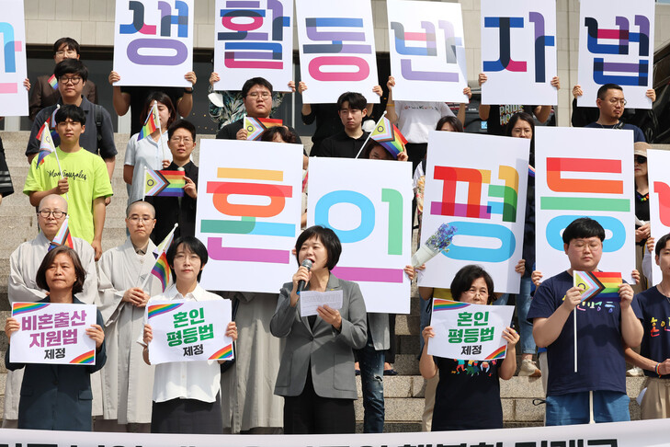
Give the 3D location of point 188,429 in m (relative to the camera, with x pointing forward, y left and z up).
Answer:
(12.34, 0.85, -1.20)

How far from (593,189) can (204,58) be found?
20384mm

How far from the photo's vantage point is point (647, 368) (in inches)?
519

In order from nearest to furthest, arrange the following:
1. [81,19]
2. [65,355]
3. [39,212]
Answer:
[65,355]
[39,212]
[81,19]

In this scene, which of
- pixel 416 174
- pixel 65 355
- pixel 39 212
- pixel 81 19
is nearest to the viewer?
pixel 65 355

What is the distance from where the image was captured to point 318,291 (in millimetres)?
12437

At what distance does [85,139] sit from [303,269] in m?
6.61

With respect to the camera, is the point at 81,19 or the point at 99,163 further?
the point at 81,19

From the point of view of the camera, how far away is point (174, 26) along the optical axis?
19625mm

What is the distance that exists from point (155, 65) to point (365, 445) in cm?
927

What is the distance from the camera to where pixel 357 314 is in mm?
12625

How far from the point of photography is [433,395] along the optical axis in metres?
14.7

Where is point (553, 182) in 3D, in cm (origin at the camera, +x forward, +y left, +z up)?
(1558, -161, 30)

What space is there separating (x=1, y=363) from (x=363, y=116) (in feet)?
14.0

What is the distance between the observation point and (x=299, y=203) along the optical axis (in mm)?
15227

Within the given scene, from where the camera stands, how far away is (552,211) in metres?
15.4

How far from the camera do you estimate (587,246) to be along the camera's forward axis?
1272 cm

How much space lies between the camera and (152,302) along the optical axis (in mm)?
12367

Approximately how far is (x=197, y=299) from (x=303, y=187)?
4.81 metres

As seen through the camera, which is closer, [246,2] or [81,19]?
[246,2]

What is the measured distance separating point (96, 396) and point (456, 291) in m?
2.72

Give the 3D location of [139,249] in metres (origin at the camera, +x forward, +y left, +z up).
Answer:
(14.86, 1.38, -0.18)

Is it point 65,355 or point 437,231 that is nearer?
point 65,355
